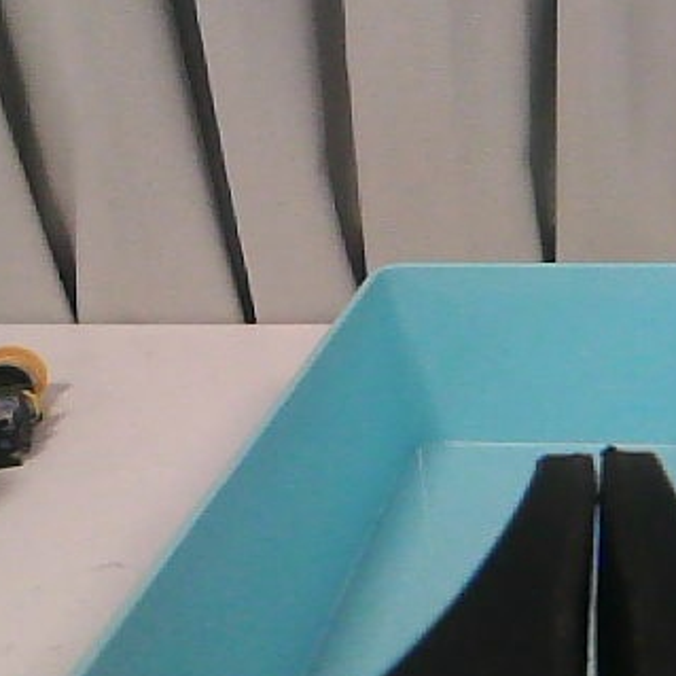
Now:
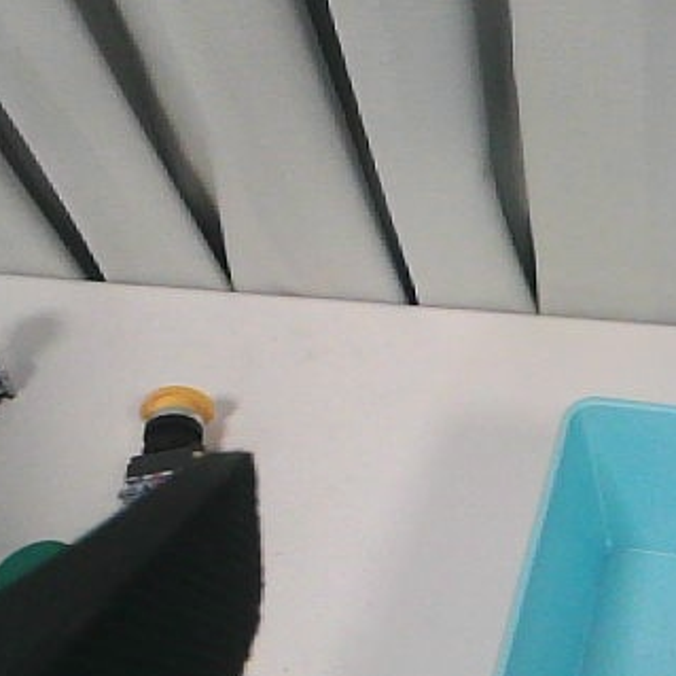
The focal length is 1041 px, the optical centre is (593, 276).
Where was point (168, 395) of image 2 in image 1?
[3, 354]
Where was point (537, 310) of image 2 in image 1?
hidden
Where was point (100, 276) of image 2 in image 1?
out of view
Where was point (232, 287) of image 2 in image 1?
[75, 319]
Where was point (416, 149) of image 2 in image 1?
[259, 135]
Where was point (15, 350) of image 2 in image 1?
out of view
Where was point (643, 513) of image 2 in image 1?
[446, 394]
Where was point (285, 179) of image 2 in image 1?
[140, 181]
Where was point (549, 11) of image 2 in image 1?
out of view
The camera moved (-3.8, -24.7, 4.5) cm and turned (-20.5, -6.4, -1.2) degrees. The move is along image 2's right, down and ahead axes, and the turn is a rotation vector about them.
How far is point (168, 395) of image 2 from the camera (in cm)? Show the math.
In image 1: (3, 354)
Lens distortion: too large to triangulate
Depth by eye ≈ 56.7 cm
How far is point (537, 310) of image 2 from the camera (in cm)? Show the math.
In image 1: hidden, so can't triangulate
Depth by eye ≈ 65.2 cm
